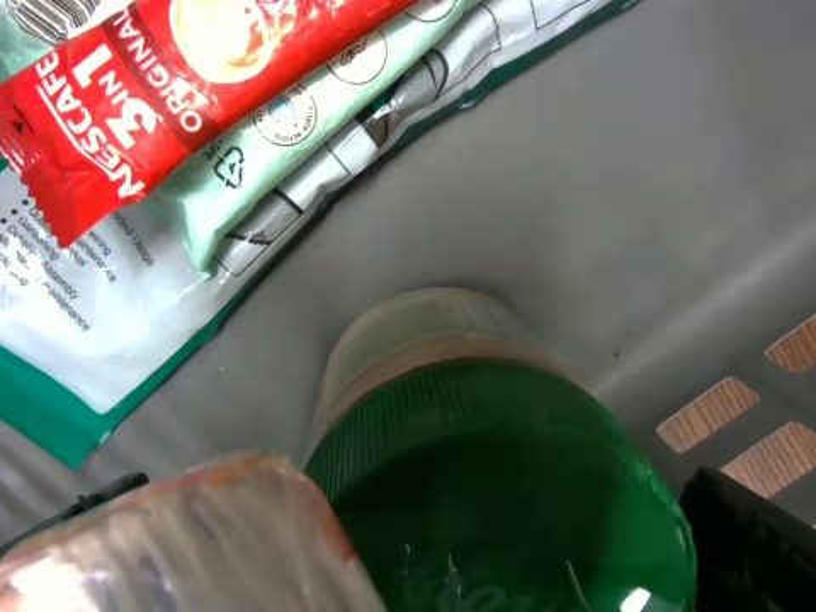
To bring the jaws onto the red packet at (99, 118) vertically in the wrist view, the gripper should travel 59 mm up.
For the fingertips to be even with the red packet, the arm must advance 35 mm.
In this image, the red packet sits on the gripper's left.
